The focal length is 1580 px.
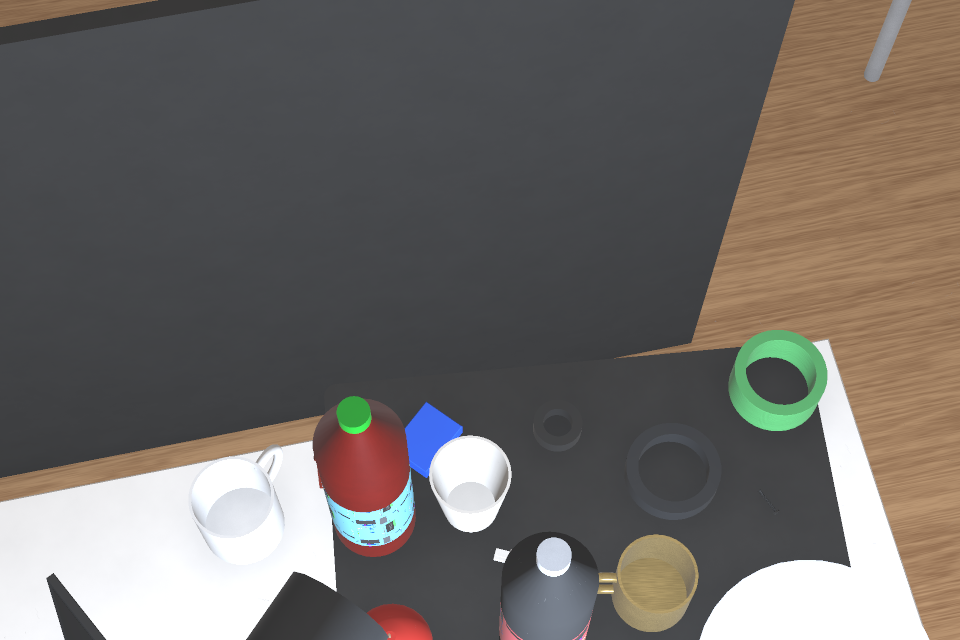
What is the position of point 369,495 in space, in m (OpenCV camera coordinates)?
(-0.104, 0.165, 1.488)

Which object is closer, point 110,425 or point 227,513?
point 227,513

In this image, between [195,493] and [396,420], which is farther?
[195,493]

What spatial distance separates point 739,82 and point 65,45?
0.769m

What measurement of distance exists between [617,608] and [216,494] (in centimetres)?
44.0

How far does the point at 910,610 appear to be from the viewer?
1.633m

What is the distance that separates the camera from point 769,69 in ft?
5.984

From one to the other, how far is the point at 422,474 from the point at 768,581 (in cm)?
38.2

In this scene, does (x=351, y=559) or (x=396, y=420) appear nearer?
(x=396, y=420)

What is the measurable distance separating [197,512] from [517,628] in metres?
0.381

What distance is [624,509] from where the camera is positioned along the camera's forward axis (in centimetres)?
169.6

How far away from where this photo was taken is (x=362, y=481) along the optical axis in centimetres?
145.8

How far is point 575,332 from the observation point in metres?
2.404

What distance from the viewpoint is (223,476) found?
1.657 m

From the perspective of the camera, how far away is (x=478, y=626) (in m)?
1.643

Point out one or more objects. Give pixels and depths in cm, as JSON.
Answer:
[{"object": "mug", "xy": [652, 583], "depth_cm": 165.8}]

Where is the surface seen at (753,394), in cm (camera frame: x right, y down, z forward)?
(29.3, 8.0, 169.9)

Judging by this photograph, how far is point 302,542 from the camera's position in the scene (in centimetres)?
168.1
